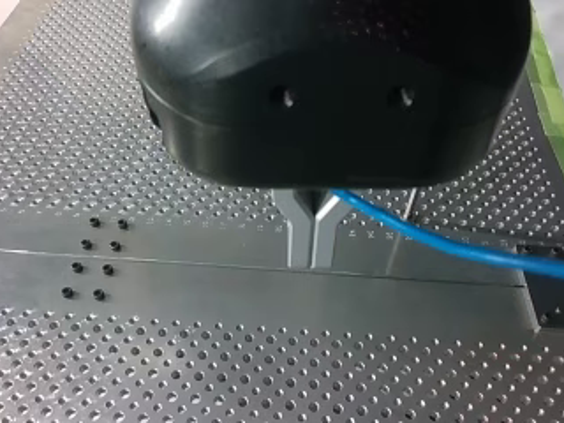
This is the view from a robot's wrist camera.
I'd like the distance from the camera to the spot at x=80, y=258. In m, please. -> 0.540 m
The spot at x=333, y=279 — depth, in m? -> 0.535 m
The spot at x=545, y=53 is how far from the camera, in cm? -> 83.0 cm
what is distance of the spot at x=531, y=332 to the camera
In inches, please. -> 19.8 in
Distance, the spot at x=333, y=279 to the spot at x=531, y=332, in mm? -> 189 mm
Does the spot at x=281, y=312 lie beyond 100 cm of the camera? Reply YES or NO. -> NO
